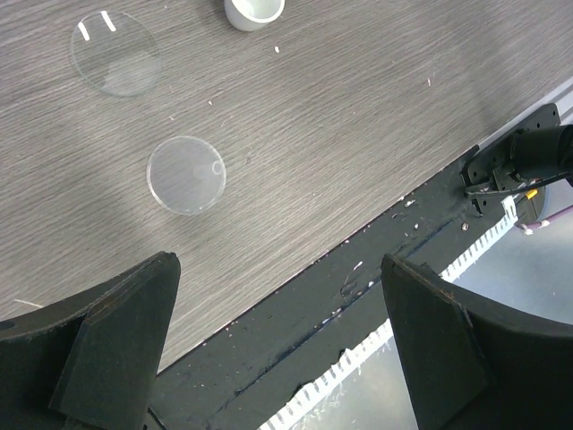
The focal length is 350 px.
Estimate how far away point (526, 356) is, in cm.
6.1
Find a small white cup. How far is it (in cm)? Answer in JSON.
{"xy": [247, 15], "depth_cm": 26.1}
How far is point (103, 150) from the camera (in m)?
0.260
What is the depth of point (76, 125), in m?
0.251
